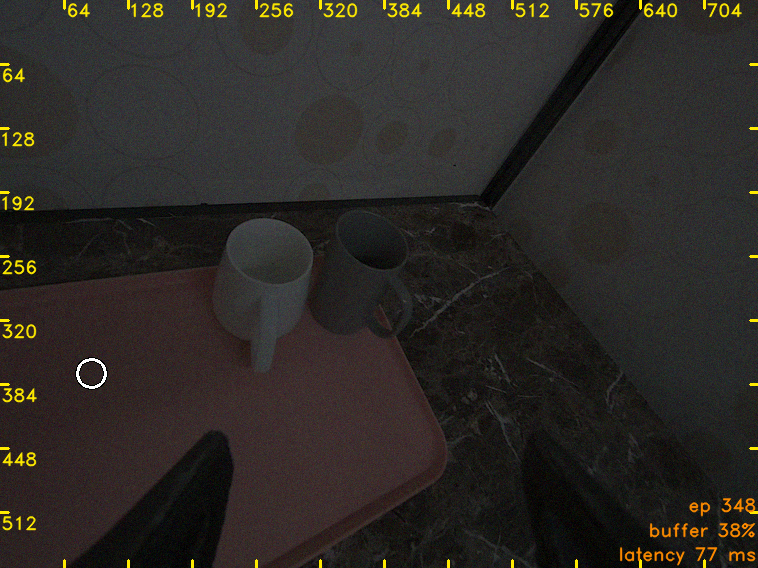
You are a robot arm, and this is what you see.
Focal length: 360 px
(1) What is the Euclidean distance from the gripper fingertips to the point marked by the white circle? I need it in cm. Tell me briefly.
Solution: Roughly 31.2 cm.
